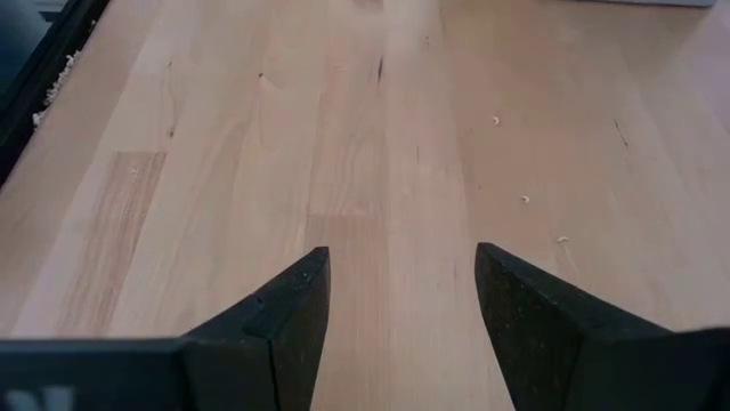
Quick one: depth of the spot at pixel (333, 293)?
I'd say 19.4 cm.

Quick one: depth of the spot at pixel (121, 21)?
I'd say 29.9 cm.

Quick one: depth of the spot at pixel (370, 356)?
I'd say 17.9 cm.

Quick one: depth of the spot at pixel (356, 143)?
I'd say 24.2 cm.

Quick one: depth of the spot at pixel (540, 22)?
I'd say 30.4 cm.

